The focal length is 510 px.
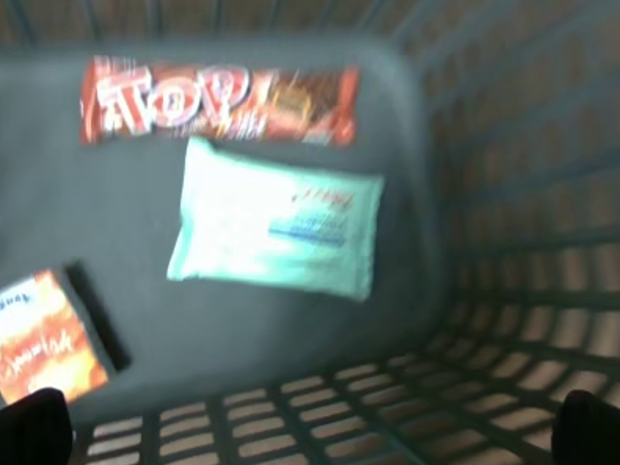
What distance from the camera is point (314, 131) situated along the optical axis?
341 mm

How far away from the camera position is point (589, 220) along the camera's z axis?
10.25 inches

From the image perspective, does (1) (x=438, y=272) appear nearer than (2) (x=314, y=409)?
No

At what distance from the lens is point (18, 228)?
29.9cm

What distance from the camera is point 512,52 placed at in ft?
0.962

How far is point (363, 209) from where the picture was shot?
0.331m

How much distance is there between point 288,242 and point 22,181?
0.535 ft

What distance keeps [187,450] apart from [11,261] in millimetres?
156

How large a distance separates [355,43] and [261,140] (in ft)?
0.334

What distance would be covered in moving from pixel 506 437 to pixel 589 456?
0.478ft

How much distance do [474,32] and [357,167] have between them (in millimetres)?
112

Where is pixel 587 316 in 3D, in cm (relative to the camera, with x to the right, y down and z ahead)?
(14.1, 4.3, 25.7)

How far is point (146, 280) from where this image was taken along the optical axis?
0.313 meters

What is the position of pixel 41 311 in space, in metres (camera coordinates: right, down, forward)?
(-0.146, 0.043, 0.276)

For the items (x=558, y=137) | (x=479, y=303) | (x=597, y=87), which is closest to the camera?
(x=597, y=87)

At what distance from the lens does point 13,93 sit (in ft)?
1.007

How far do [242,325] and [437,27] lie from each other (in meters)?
0.233

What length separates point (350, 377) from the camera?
1.006ft

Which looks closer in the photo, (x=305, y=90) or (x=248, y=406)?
(x=248, y=406)

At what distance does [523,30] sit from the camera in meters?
0.284

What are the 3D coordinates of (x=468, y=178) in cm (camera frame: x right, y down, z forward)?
(10.5, -3.6, 33.8)

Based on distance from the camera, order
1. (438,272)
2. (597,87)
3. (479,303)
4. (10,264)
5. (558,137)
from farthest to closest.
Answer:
(438,272), (479,303), (10,264), (558,137), (597,87)
